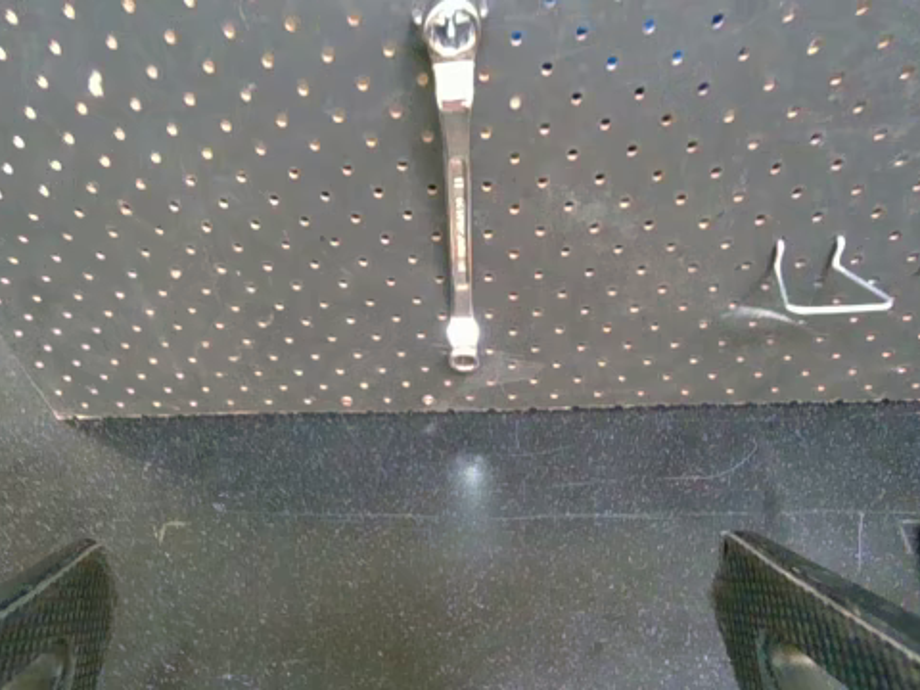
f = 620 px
How would you describe where the slim silver wrench is, relative to the fingers, on all three gripper axes in cm?
=> right by 0.8; up by 6.3; forward by 19.7
what's the forward distance to the pegboard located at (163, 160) from the fingertips along the approach axis
(in cm)
=> 22.6
Need the left-right offset of the pegboard wrt the fingertips. (in cm)
=> left by 12.7
